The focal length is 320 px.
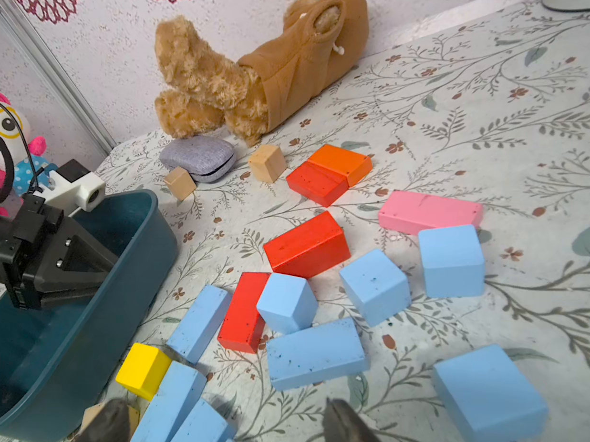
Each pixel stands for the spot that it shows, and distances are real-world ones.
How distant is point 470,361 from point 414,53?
0.407 meters

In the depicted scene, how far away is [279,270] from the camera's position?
0.833ft

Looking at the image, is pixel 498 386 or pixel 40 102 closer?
pixel 498 386

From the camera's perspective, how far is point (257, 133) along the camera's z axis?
445 mm

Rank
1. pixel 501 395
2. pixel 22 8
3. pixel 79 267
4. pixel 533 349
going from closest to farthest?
pixel 501 395 → pixel 533 349 → pixel 79 267 → pixel 22 8

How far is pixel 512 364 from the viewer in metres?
0.165

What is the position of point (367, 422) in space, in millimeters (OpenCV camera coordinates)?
(39, 106, 188)

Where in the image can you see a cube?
(375, 286)

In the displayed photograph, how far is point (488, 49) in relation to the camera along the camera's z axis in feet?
1.356

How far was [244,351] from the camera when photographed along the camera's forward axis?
9.30 inches

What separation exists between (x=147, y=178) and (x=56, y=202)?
248mm

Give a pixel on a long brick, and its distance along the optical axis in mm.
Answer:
(315, 353), 208 mm

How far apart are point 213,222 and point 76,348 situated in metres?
0.190

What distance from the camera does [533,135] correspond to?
302mm

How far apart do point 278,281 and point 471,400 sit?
0.123 meters

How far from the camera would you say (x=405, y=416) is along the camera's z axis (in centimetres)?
18.6

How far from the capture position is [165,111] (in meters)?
0.429

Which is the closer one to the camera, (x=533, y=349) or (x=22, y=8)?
(x=533, y=349)

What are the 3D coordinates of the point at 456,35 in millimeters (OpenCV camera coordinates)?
(193, -215, 463)
